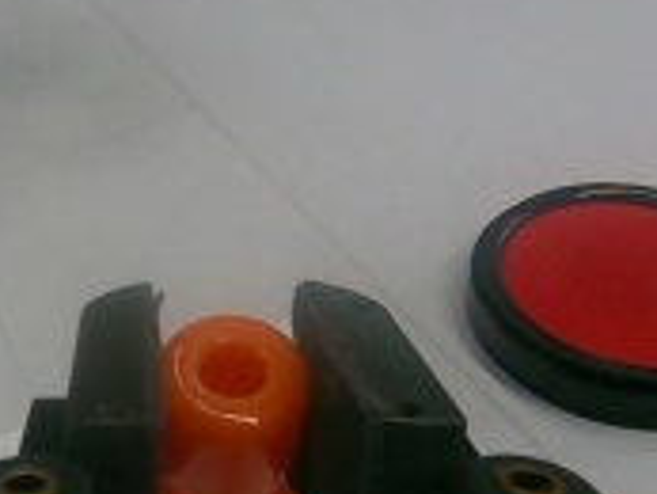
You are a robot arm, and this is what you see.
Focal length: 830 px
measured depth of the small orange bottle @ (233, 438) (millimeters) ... 85
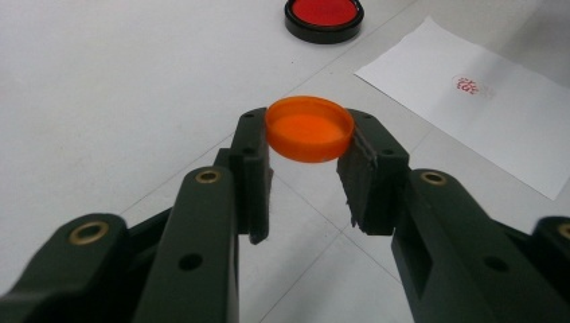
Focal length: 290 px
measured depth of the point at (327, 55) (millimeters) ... 236
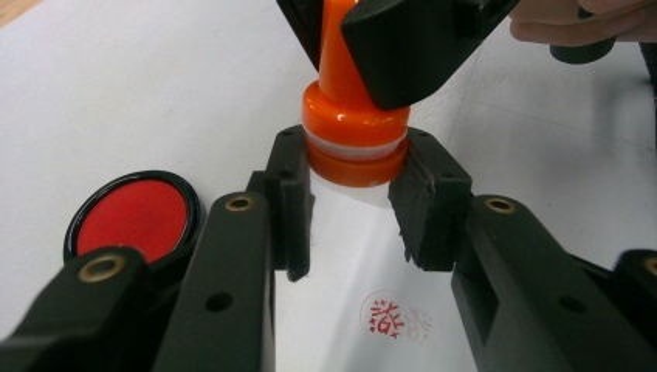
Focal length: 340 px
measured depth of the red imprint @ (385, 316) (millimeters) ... 152
